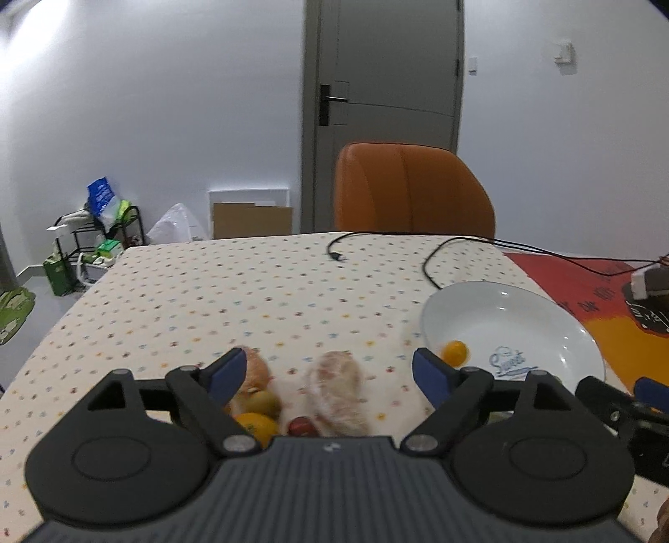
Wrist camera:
Prompt: Guess how far the point at [259, 272] is from the lens. Report lengths in m.
Response: 0.419 m

Prompt: Guess how far the point at [188, 79] is from the lens. Report lengths in m.
Response: 1.264 m

Prompt: Guess how far the point at [155, 185] is from the lens. Report lengths in m.
Response: 1.515 m

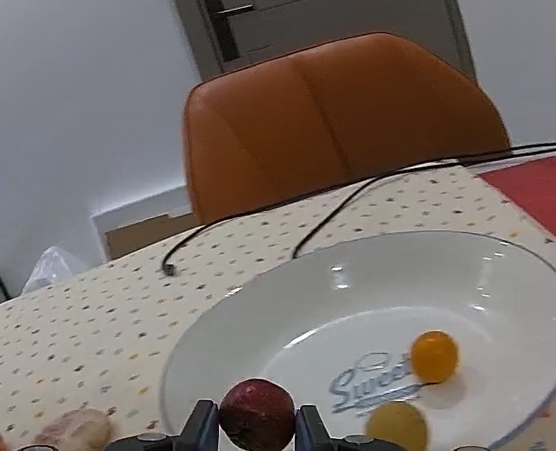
Prompt: Guess how far the point at [212, 96] is from the lens. Report lengths in m.
Response: 0.675 m

Prompt: Guess how far the point at [380, 357] is from the lens. Report lengths in m.
Response: 0.271 m

Prompt: Guess how far the point at [32, 384] is from the lens. Report lengths in m.
Response: 0.365 m

